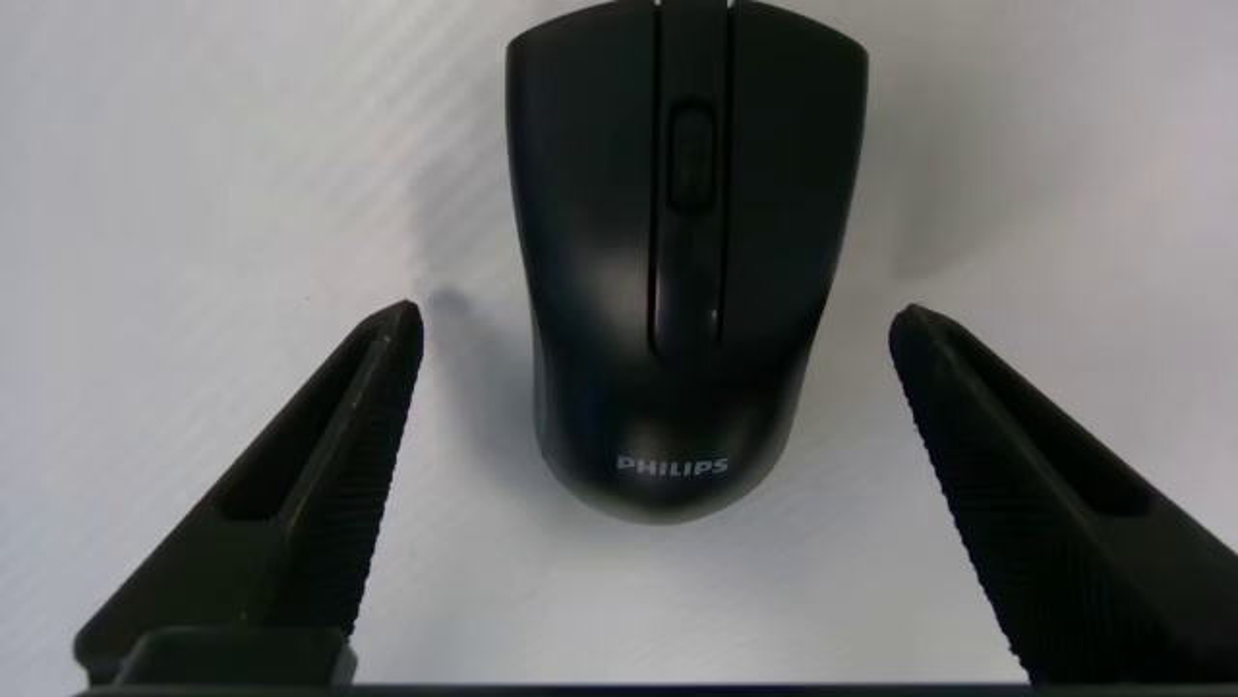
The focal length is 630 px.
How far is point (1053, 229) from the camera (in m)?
0.13
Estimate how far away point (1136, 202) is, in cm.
12.8
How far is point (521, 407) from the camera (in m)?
0.15
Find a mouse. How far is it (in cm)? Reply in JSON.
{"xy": [685, 99], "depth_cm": 9.5}
